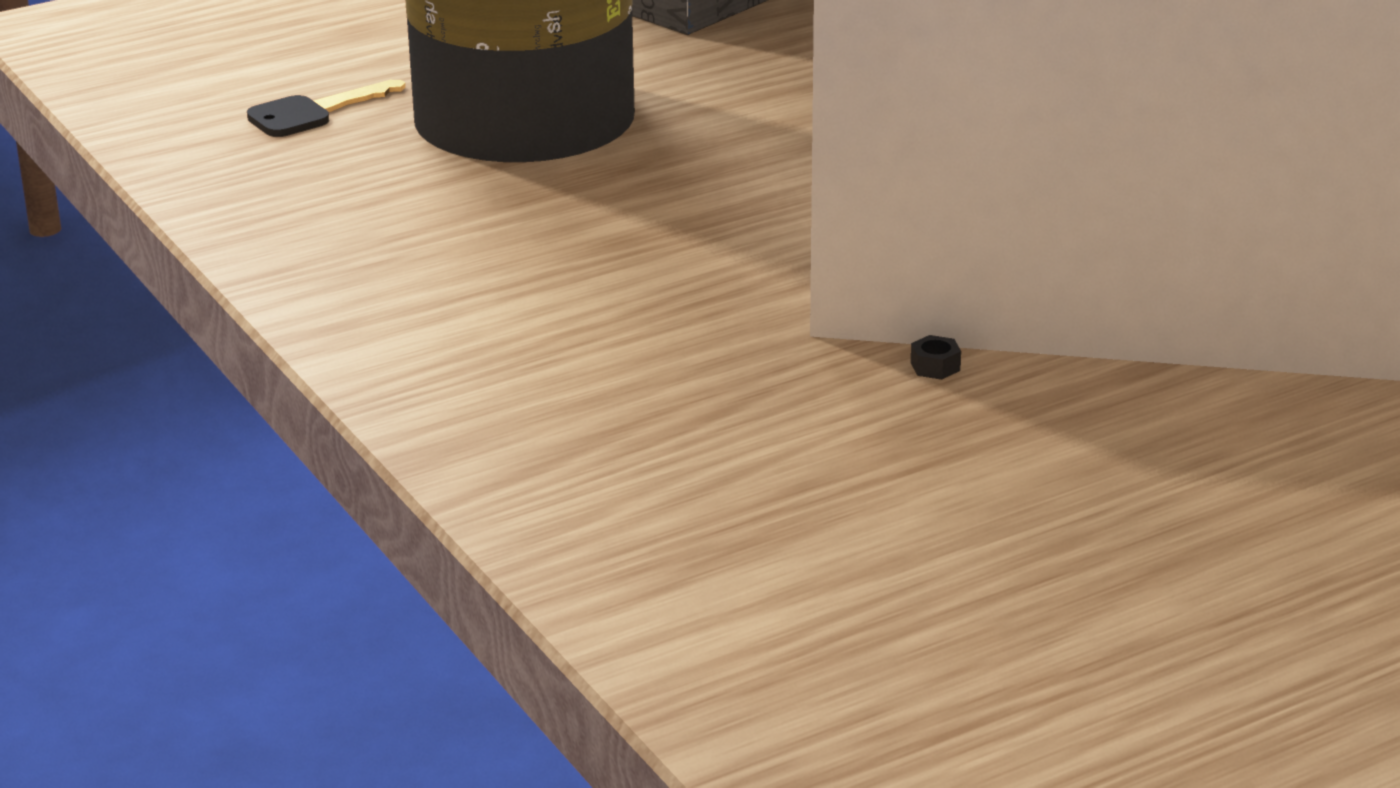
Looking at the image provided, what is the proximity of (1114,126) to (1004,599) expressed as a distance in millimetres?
147

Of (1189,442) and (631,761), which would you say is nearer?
(631,761)

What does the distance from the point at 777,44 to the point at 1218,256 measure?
10.56 inches

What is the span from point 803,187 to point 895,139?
12.4 cm

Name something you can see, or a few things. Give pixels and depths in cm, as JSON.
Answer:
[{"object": "nut", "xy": [935, 357], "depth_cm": 75.8}]

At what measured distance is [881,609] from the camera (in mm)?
663

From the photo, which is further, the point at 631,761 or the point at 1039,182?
the point at 1039,182

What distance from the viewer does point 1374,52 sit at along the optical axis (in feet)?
2.333

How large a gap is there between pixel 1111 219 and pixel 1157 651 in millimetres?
151

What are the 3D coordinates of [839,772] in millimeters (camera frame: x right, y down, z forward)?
(32, 86, 608)

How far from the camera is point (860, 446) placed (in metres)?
0.730

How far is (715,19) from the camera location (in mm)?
989

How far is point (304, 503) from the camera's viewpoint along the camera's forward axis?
2.005 metres

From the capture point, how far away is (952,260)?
763 mm

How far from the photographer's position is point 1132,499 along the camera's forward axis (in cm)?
70.6

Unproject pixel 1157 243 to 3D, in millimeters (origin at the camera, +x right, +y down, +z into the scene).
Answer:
(128, -42, 750)

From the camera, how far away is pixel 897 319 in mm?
776

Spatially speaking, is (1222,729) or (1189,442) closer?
(1222,729)
